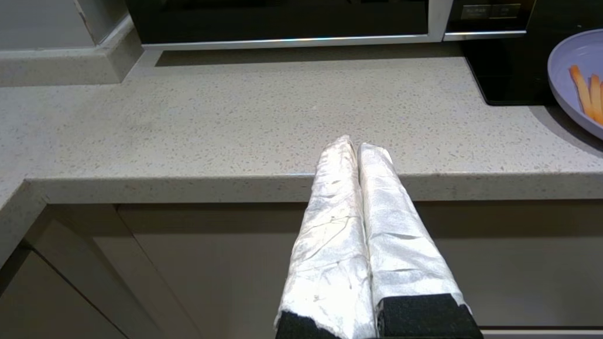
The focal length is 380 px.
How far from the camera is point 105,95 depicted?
0.488 m

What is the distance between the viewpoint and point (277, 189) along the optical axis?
37.2 cm

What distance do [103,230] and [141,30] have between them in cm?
25.6

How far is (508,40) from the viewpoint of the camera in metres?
0.491

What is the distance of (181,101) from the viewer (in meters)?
0.463

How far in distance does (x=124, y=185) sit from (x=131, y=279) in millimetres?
218

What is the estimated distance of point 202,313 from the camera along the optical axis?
24.12 inches

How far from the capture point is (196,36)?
1.629 feet

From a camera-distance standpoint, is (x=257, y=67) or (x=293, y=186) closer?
(x=293, y=186)

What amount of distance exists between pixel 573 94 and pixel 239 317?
0.551 metres

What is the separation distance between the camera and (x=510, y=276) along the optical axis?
492 millimetres

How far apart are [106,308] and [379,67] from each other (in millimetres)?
483

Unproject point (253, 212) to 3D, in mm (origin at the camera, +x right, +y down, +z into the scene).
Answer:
(-51, 46, 411)

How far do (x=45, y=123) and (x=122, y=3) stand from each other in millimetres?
197

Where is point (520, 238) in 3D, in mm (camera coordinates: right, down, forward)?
(257, 81, 432)

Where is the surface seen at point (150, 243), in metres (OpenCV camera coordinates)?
(-0.184, 0.091, 0.474)

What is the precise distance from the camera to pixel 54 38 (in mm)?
503

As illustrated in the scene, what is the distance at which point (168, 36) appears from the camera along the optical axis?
50.0cm

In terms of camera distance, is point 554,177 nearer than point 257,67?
Yes

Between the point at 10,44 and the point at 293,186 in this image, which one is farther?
the point at 10,44

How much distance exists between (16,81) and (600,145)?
696mm
